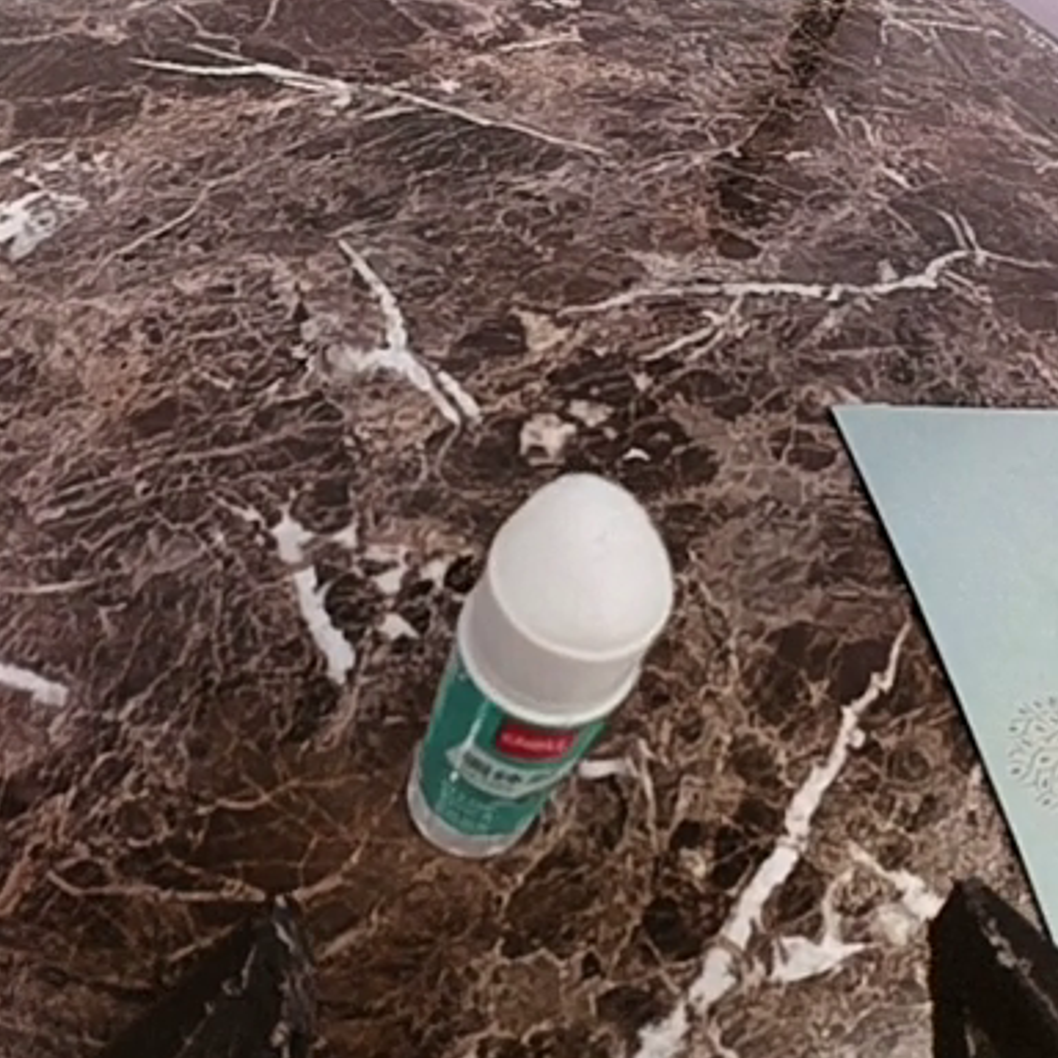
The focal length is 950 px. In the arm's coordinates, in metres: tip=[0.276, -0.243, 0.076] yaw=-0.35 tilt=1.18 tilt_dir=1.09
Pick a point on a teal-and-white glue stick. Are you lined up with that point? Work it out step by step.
Teal-and-white glue stick: at (568, 602)
Where the gripper would land, going straight down: (512, 1017)
Offset right in the picture ≈ -0.012 m (as if seen from straight overhead; perspective puts the point's pixel right of the landing spot)
Offset up in the picture ≈ 0.032 m
Picture right, in the arm's axes = (cos(yaw), sin(yaw)) = (cos(-0.35), sin(-0.35)) = (0.939, -0.343)
Picture up, in the arm's axes = (-sin(yaw), cos(yaw)) = (0.343, 0.939)
Move = offset right × picture right + offset up × picture up = -0.012 × (0.939, -0.343) + 0.032 × (0.343, 0.939) = (0.000, 0.034) m
Goal = tip + move = (0.276, -0.243) + (0.000, 0.034) = (0.276, -0.209) m
Distance to move = √(0.000² + 0.034²) = 0.034 m
Lined up (within 0.02 m)? 0.034 ≥ 0.02, so no
